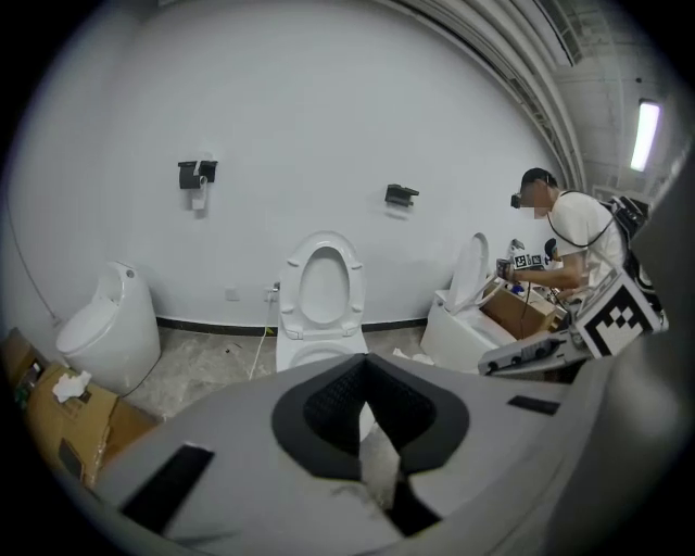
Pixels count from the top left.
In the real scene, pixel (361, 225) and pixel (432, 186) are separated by 57 centimetres, point to point.
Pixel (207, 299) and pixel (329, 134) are 121 centimetres apart.
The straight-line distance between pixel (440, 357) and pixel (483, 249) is 84 centimetres.
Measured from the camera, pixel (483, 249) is 102 centimetres away.
